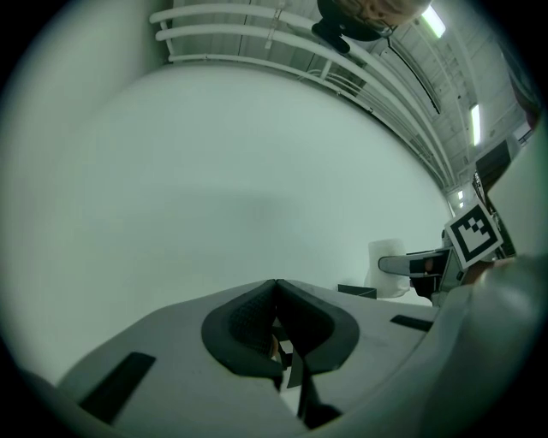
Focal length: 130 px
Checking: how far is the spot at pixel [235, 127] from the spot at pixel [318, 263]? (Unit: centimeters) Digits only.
45.0
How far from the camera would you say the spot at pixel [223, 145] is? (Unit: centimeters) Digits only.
30.9
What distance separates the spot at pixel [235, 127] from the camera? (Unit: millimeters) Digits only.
349
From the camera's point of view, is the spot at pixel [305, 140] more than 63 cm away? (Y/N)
N.
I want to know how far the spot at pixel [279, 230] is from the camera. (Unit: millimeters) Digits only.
262
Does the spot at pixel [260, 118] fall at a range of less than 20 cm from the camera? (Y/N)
N.
